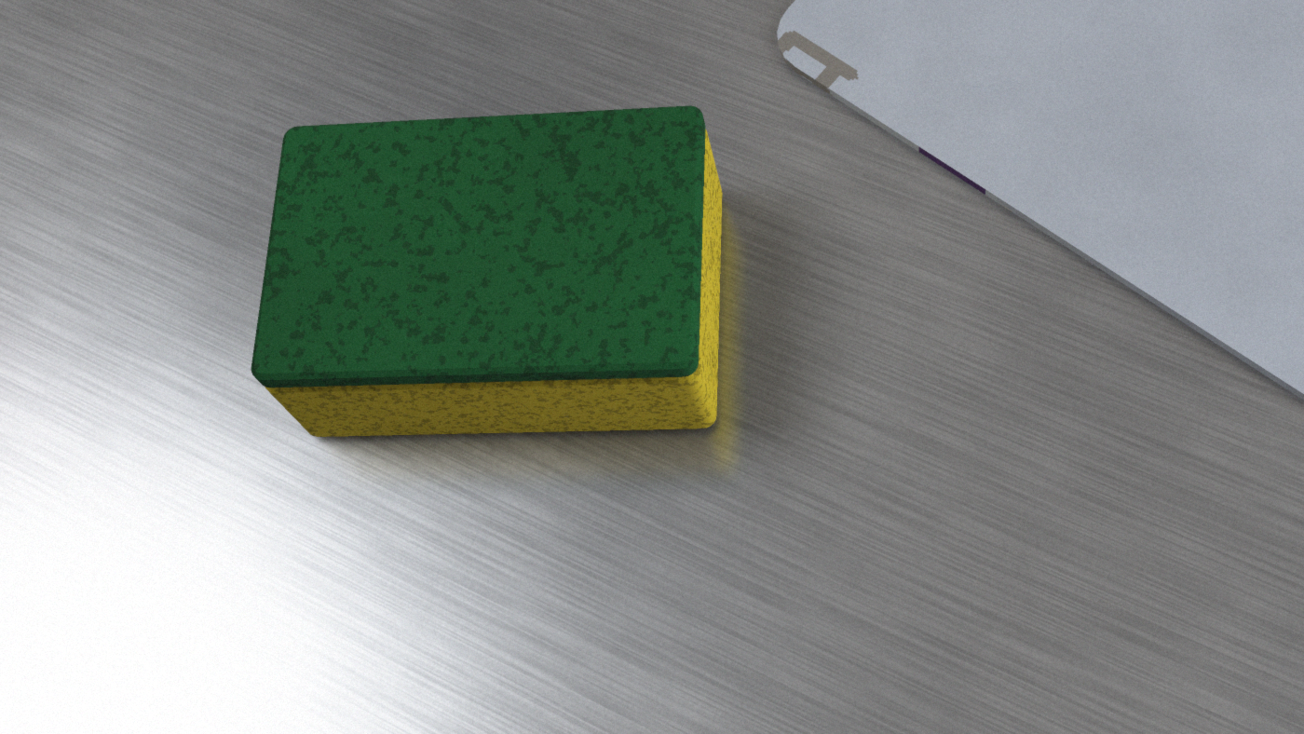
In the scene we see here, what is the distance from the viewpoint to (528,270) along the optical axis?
337 mm

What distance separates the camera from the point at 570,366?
327 millimetres

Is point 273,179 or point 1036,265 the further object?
point 273,179

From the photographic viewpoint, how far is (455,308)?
0.336 metres

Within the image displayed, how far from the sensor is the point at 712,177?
1.171 feet

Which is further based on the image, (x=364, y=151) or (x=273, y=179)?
(x=273, y=179)

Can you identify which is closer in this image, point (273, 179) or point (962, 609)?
point (962, 609)

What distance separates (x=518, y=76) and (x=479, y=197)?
62 millimetres

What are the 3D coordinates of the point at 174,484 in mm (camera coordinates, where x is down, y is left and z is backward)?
(26, 104, -370)

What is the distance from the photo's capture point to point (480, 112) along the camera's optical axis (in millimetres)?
395

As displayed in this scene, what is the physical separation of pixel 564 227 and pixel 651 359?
3.5 centimetres

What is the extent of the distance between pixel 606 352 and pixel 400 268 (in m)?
0.047

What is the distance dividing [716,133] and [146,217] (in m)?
0.135

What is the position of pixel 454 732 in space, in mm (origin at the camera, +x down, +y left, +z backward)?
(73, 39, -339)

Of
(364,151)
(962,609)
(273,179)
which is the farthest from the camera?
(273,179)

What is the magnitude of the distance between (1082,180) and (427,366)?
0.144 metres

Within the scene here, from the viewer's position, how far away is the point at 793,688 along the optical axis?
0.331 metres

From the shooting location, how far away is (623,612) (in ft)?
1.125

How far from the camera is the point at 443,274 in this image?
13.36 inches

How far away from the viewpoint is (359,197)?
35.0cm

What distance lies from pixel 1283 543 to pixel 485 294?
16.2 centimetres

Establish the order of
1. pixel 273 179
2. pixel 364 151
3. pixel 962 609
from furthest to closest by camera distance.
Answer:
pixel 273 179
pixel 364 151
pixel 962 609

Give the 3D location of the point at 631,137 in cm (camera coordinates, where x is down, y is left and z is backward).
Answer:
(-4.7, 0.4, -34.5)
